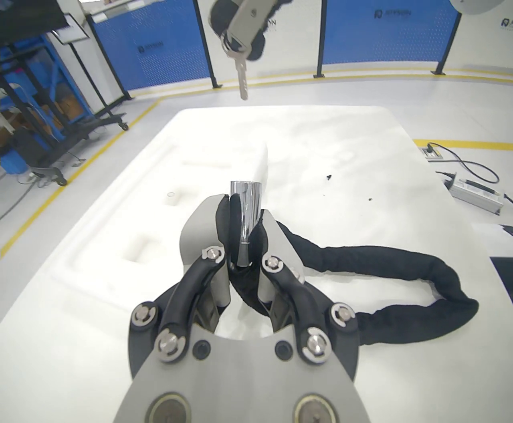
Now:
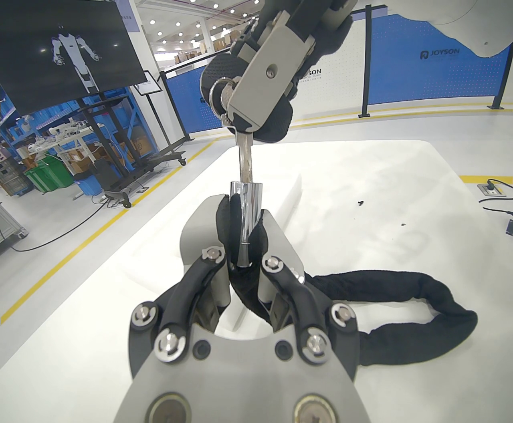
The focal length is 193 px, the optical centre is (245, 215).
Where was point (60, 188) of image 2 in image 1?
out of view
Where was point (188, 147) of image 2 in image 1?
[129, 107]
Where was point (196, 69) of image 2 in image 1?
[131, 12]
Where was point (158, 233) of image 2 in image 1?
[102, 229]
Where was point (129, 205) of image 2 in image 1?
[64, 182]
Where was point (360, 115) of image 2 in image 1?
[315, 75]
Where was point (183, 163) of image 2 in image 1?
[125, 128]
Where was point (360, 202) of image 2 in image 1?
[329, 177]
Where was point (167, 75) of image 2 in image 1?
[95, 19]
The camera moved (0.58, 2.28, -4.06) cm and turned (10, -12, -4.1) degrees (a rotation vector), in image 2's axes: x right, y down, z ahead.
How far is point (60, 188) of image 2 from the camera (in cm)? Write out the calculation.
Match in image 1: out of view, so can't triangulate
Depth ≈ 329.6 cm
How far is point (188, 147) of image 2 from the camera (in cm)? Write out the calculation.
Match in image 1: (129, 107)
Lens distortion: small
Without the rotation = (129, 107) rotated by (-10, 12, 4.1) degrees = (190, 150)
Parallax in y = 150 − 147 = 3 px, too small to triangulate
Depth ≈ 329.1 cm
